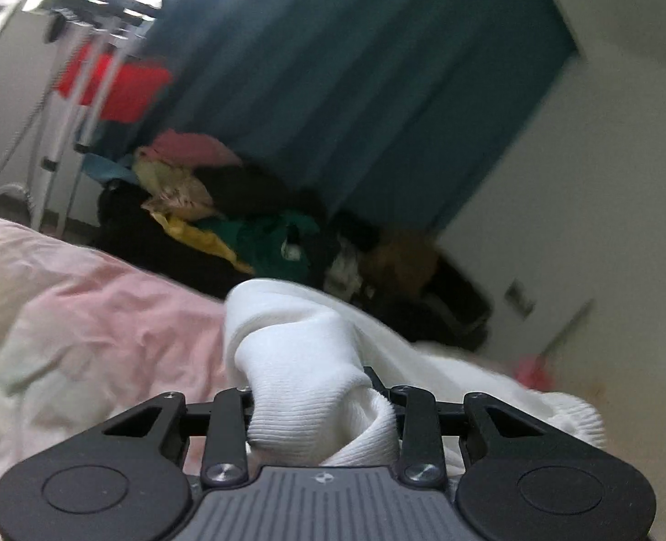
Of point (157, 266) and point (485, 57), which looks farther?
point (485, 57)

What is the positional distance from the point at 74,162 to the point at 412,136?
139.6 cm

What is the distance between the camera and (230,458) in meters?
0.062

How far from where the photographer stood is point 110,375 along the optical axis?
10.53 inches

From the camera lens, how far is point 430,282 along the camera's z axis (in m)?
1.574

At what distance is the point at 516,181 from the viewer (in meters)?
1.628

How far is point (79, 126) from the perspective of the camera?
73.8 centimetres

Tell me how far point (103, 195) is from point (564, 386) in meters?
1.768

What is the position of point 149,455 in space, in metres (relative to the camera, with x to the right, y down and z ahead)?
(-0.039, 0.038, 0.057)

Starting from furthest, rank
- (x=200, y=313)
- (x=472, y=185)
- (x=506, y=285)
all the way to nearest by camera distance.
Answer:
1. (x=472, y=185)
2. (x=506, y=285)
3. (x=200, y=313)

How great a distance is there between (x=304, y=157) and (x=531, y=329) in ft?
4.092

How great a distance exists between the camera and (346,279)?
132.0cm

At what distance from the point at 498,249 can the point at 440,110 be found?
0.746 metres

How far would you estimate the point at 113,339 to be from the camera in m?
0.294

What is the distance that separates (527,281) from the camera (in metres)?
1.433

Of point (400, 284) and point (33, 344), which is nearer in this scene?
point (33, 344)

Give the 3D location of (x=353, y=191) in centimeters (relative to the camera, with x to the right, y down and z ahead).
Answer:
(9.7, -37.1, 158.0)

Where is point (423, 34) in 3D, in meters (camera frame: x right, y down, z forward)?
(0.403, -1.043, 1.210)

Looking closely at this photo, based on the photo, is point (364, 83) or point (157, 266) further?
point (364, 83)

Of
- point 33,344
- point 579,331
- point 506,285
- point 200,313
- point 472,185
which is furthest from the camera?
point 472,185

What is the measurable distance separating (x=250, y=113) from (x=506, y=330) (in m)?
1.453

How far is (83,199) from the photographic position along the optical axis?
924 millimetres

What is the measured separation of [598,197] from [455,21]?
103.3 centimetres
